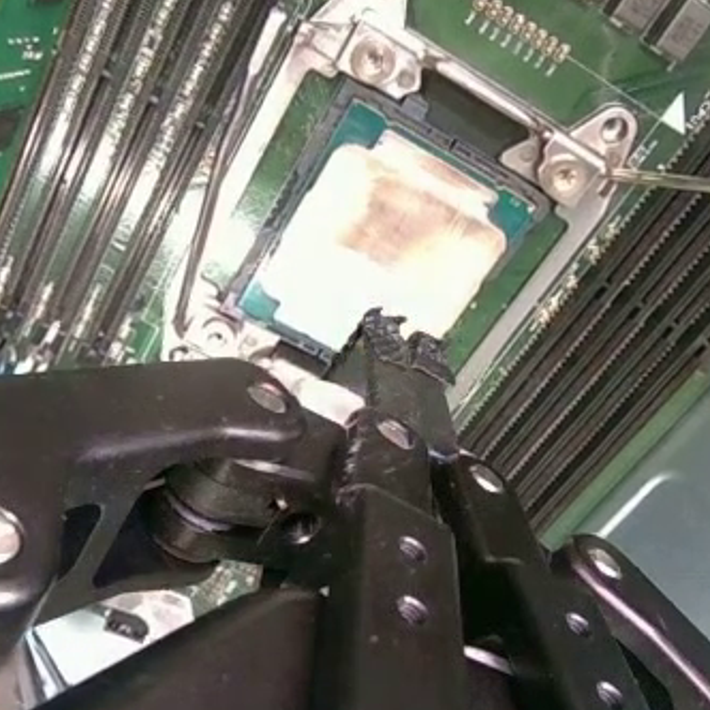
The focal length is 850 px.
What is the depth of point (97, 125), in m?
0.17
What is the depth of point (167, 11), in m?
0.16
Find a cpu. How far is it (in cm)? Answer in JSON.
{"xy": [386, 227], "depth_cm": 18.0}
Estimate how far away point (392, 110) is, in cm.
17.0
